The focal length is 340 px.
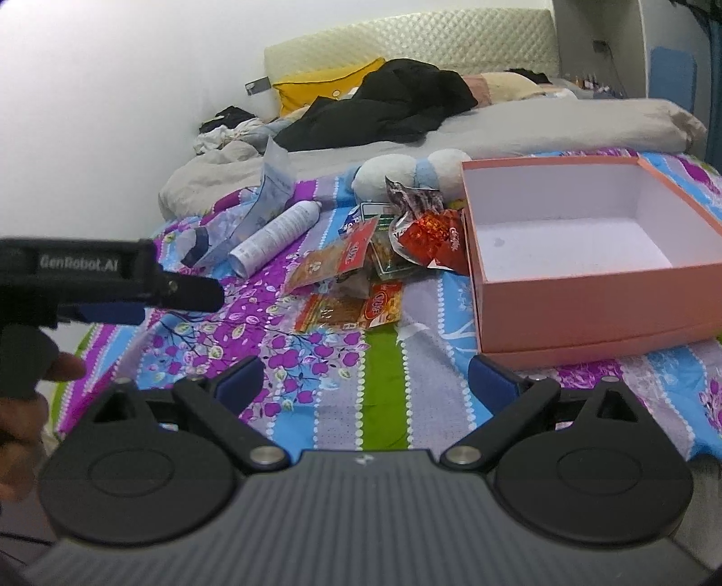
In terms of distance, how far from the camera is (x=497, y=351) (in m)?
0.306

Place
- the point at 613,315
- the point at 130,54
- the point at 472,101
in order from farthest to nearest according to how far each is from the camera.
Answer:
1. the point at 130,54
2. the point at 472,101
3. the point at 613,315

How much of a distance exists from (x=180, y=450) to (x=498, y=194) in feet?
1.803

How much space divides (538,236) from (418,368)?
0.307 meters

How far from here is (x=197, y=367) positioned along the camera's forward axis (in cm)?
41.1

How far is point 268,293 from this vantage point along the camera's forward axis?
51.6cm

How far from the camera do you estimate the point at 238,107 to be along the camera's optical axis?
6.411ft

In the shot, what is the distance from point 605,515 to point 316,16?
7.474ft

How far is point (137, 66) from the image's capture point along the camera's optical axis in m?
1.146

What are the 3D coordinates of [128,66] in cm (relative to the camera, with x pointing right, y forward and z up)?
(-117.4, 108.4, 104.6)

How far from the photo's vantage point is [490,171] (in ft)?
1.603

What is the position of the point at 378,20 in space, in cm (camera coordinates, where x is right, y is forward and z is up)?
(6.8, 153.8, 151.0)

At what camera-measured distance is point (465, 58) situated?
5.254 feet

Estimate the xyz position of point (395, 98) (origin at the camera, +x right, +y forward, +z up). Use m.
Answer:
(0.088, 0.939, 0.562)

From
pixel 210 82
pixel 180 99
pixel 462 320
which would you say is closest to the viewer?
pixel 462 320

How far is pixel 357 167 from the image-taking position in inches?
26.18

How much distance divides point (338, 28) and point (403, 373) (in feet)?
6.587

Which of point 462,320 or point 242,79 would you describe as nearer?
point 462,320

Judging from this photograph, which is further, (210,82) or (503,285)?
(210,82)

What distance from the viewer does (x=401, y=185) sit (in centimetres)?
55.3

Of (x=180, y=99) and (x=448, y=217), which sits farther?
(x=180, y=99)

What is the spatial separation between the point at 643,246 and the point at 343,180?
2.020 feet

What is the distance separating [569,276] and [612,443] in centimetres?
22.6
